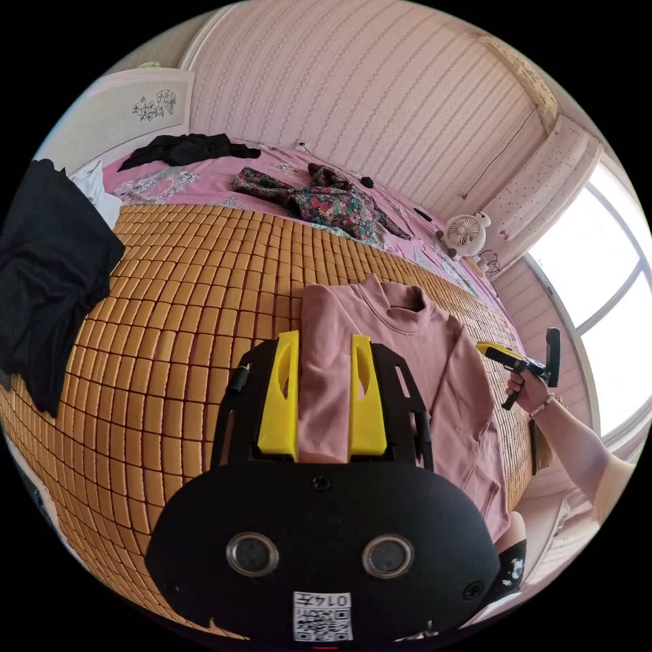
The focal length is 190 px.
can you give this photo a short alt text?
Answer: a fisheye view of a black and yellow gripper over a pink top on a tiled mat, with other clothes lying around.
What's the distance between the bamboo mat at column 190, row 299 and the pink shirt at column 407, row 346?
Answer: 39.8 centimetres
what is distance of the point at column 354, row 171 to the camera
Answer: 120.7 centimetres
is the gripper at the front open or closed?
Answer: open
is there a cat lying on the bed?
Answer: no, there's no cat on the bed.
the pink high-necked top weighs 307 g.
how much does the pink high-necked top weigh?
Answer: it weighs 307 g.
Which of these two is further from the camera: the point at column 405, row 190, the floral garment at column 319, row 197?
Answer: the point at column 405, row 190
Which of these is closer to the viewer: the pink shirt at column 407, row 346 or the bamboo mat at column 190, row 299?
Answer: the bamboo mat
